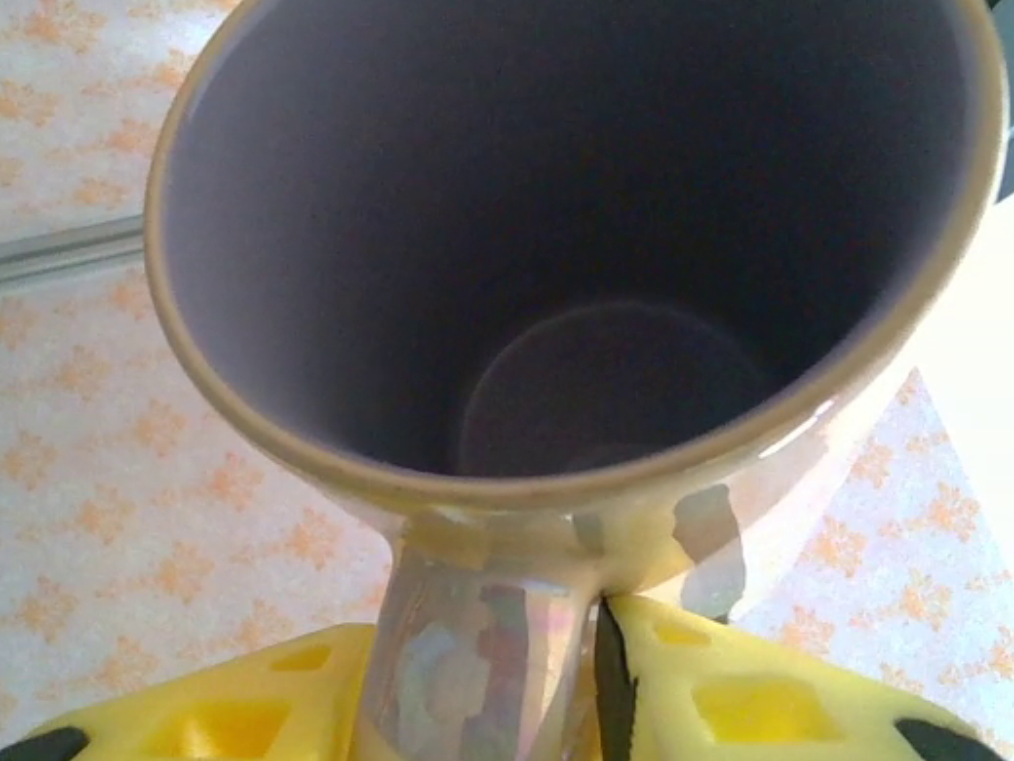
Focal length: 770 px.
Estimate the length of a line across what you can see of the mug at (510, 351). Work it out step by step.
Actual span ≈ 6.3 cm
Endpoints: (176, 351), (899, 351)
Apparent span = 899 - 176 = 723 px
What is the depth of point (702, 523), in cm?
6.9
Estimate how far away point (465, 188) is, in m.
0.133
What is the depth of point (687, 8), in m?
0.106
